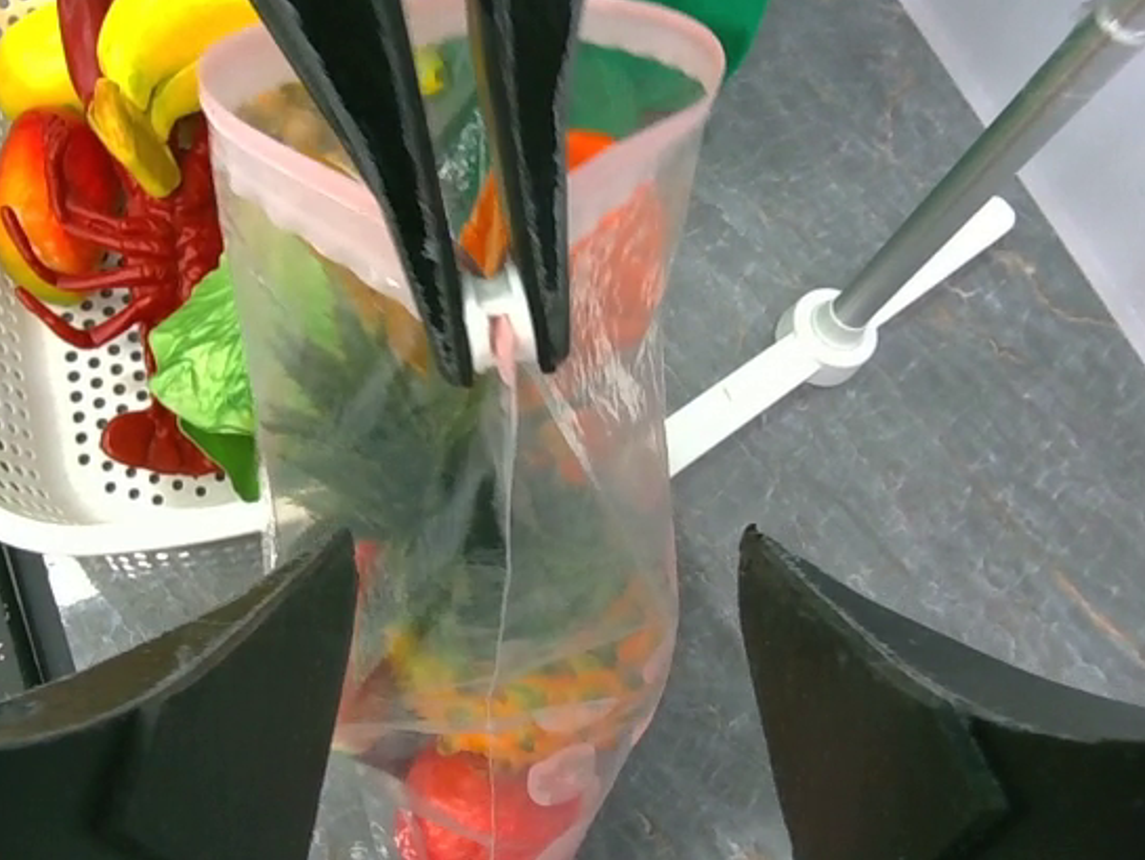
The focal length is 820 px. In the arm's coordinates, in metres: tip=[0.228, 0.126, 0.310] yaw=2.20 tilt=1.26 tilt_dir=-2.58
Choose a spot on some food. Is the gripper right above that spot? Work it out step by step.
Food: at (87, 179)
Spot straight below the gripper: (430, 705)
Error right in the image ≈ -0.194 m
Error up in the image ≈ 0.253 m
Image right, in the arm's axes = (cos(yaw), sin(yaw)) = (cos(2.20), sin(2.20)) = (-0.589, 0.808)
Image up, in the arm's axes = (-sin(yaw), cos(yaw)) = (-0.808, -0.589)
Move = error right × image right + error up × image up = -0.194 × (-0.589, 0.808) + 0.253 × (-0.808, -0.589) = (-0.090, -0.306) m
New position = tip + move = (0.228, 0.126) + (-0.090, -0.306) = (0.138, -0.180) m
Length of the move = √((-0.090)² + (-0.306)²) = 0.319 m
Lined up (within 0.02 m)? 0.319 ≥ 0.02, so no
